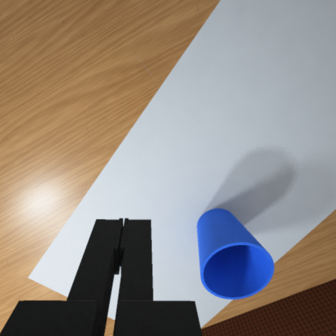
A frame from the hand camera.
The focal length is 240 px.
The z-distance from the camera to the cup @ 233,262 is 30.4 cm.
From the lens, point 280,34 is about 25.4 cm away.
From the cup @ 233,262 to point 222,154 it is 13.1 cm.
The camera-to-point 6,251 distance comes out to 32.6 cm.
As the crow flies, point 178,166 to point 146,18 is 16.0 cm.
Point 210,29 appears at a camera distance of 24.7 cm.
